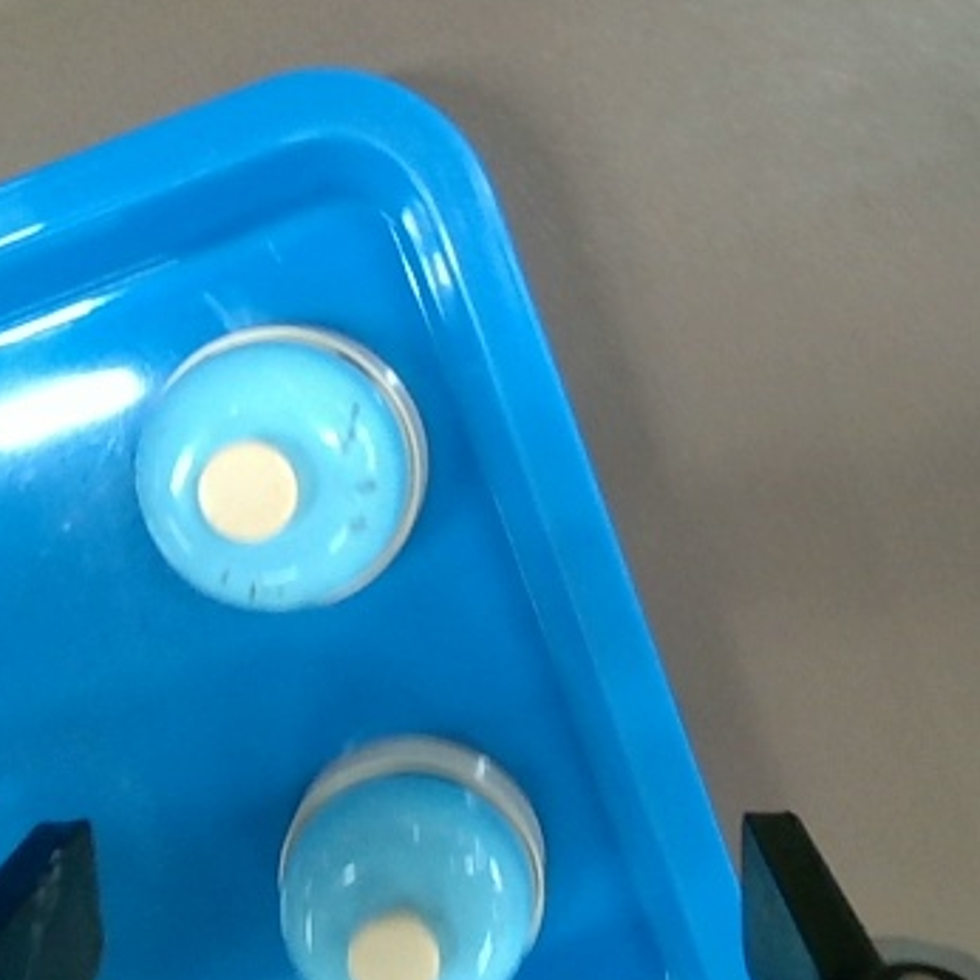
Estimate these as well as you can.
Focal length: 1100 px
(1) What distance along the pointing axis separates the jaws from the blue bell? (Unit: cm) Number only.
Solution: 6.9
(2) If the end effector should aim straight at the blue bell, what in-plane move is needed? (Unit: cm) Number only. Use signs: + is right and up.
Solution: -0.4, -4.6
